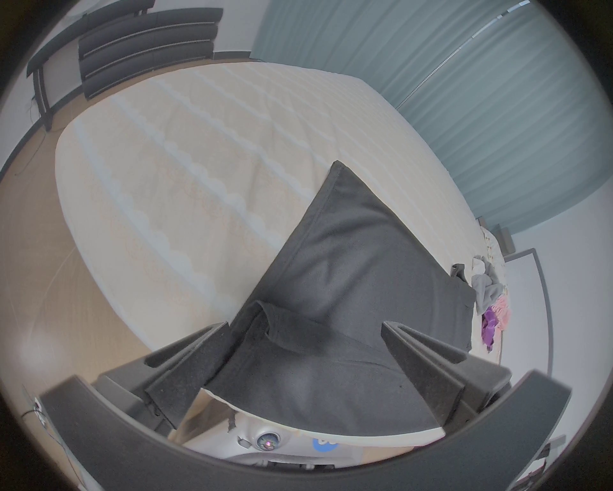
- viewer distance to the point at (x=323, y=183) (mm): 218
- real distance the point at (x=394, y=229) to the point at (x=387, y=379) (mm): 230
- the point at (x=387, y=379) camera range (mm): 170
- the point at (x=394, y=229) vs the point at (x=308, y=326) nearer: point at (x=308, y=326)
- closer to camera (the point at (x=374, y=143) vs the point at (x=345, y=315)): point at (x=345, y=315)
